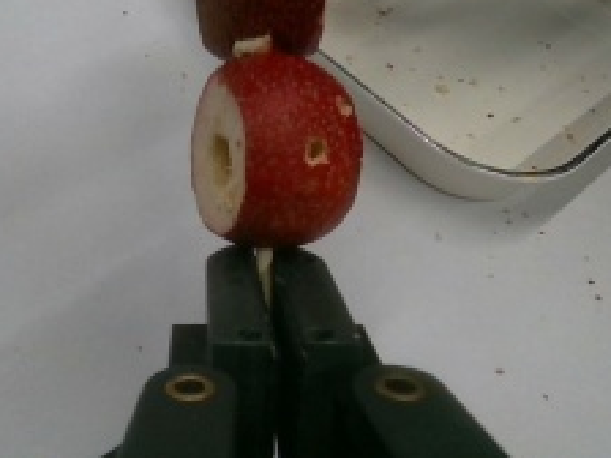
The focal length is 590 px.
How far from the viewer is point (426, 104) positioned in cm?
19.6

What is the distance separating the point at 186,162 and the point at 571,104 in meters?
0.130

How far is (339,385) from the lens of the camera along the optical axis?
0.074 m

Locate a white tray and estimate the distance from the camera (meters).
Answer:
(576,96), 0.216 meters

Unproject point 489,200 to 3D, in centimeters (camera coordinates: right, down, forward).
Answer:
(5.0, -0.8, 17.8)

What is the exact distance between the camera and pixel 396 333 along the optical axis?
0.486 feet

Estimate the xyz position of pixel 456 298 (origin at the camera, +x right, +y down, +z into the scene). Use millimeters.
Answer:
(38, 18, 159)

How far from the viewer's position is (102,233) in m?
0.144

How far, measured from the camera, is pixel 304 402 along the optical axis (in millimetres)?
74

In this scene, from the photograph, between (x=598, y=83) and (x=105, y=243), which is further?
(x=598, y=83)

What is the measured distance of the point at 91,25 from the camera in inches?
7.34

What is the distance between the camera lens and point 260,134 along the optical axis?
78mm

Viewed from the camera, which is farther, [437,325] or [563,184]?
[563,184]

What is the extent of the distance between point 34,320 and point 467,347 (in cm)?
10.4

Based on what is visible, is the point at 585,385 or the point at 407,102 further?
the point at 407,102

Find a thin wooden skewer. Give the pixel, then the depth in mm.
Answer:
[263,271], 94 mm

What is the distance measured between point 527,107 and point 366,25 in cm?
5.9

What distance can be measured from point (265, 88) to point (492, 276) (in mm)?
107

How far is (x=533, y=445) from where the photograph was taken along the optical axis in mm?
140
